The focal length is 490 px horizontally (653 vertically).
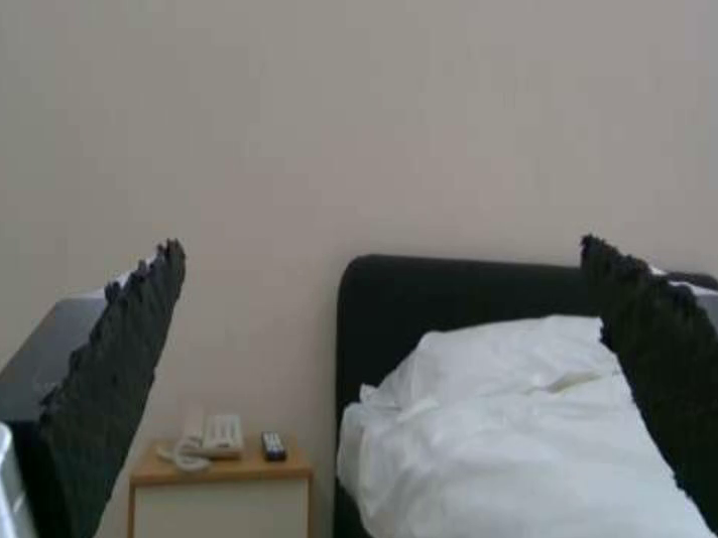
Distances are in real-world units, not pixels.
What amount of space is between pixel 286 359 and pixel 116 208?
0.557 meters

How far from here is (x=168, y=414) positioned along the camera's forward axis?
130.9 centimetres

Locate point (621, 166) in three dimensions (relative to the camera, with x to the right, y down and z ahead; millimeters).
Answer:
(874, -256, 1647)

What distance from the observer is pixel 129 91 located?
1.293m

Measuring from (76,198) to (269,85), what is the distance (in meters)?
0.566

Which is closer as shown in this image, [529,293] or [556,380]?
[556,380]

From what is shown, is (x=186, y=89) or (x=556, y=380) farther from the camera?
(x=186, y=89)

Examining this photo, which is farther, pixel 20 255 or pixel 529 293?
pixel 529 293

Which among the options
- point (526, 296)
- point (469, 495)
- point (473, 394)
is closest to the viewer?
point (469, 495)

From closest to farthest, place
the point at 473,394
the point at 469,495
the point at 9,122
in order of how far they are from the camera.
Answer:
the point at 469,495, the point at 473,394, the point at 9,122

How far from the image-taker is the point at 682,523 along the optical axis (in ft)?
1.466

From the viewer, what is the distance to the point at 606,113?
162.0 centimetres

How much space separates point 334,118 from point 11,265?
90.6 cm

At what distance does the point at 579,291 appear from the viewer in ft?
5.124

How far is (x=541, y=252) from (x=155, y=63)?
4.061 ft

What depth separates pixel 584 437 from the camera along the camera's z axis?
0.768 metres

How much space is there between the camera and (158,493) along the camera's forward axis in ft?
3.264

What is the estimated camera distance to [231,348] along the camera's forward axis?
4.465 ft

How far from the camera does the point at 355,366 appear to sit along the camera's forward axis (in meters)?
1.394

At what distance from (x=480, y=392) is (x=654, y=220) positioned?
1.053 m

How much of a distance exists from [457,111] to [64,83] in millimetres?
1106

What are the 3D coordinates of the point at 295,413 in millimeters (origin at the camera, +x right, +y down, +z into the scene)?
(-183, 313, 1406)

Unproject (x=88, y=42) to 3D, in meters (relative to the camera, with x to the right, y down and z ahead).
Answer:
(-0.715, -0.448, 1.261)
